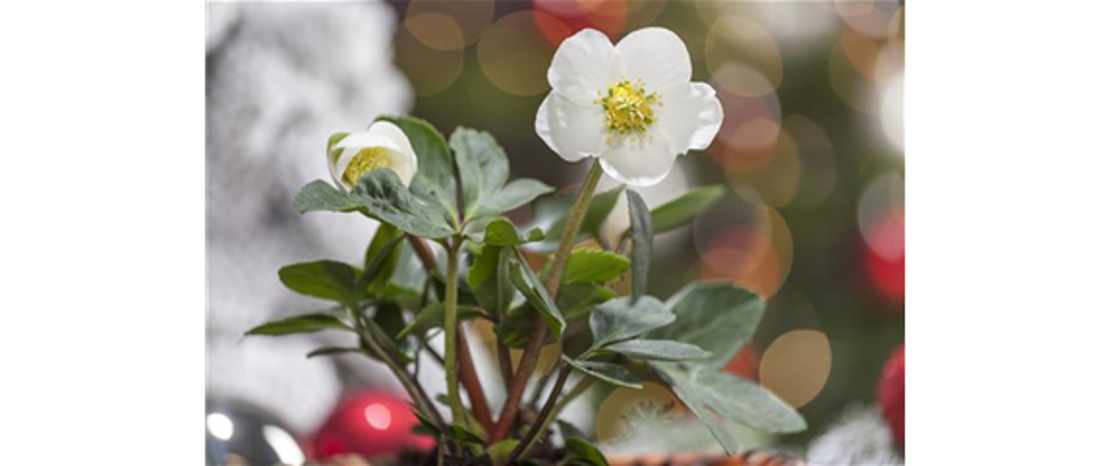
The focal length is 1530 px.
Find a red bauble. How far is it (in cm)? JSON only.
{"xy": [370, 428], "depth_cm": 91.9}
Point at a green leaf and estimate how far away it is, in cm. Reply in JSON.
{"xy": [728, 401], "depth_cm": 65.4}
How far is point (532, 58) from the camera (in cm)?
106.2
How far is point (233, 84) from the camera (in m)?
0.99
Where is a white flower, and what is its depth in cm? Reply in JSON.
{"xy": [627, 103], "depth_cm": 59.0}
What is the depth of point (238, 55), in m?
0.99
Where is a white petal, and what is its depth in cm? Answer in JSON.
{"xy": [639, 159], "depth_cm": 59.3}
